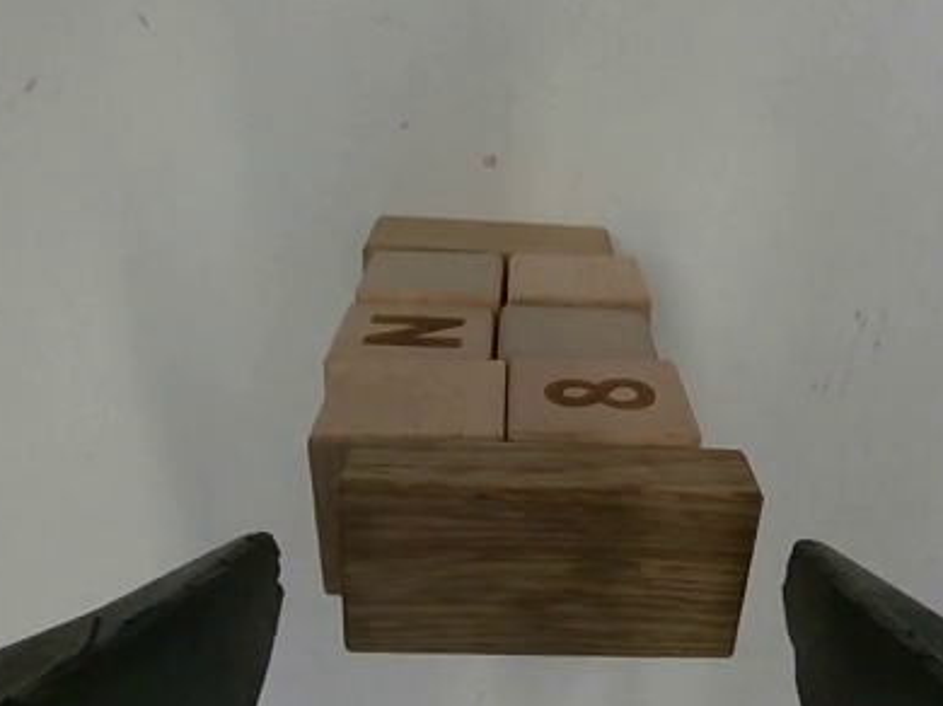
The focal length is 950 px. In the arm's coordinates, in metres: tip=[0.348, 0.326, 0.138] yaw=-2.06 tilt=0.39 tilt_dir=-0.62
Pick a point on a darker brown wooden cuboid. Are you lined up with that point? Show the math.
Darker brown wooden cuboid: pixel (550, 547)
Going straight down, the gripper lands at: (529, 554)
Error right in the image: about 0.003 m
Error up in the image: about 0.009 m
Image right, in the arm's axes = (cos(yaw), sin(yaw)) = (cos(-2.06), sin(-2.06)) = (-0.470, -0.883)
Image up, in the arm's axes = (-sin(yaw), cos(yaw)) = (0.883, -0.470)
Move = error right * image right + error up * image up = 0.003 * (-0.470, -0.883) + 0.009 * (0.883, -0.470) = (0.007, -0.007) m
Target = tip + move = (0.348, 0.326) + (0.007, -0.007) = (0.355, 0.319) m
Distance to move = sqrt(0.007^2 + (-0.007)^2) = 0.010 m
Lined up (within 0.02 m)? 0.010 < 0.02, so yes
